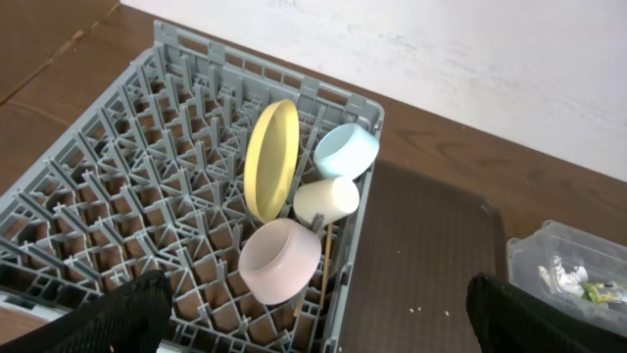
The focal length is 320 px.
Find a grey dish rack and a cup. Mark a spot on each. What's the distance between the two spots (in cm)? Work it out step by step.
Grey dish rack: pixel (124, 206), depth: about 50.1 cm
Cup: pixel (279, 256), depth: about 39.6 cm
Offset across the image: about 26.2 cm
Depth offset = 50.1 - 39.6 = 10.5 cm
Straight-line distance = sqrt(offset across the image^2 + depth offset^2) = sqrt(26.2^2 + 10.5^2) = 28.2 cm
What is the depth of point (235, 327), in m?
0.448
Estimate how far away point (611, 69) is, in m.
0.593
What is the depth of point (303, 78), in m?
0.613
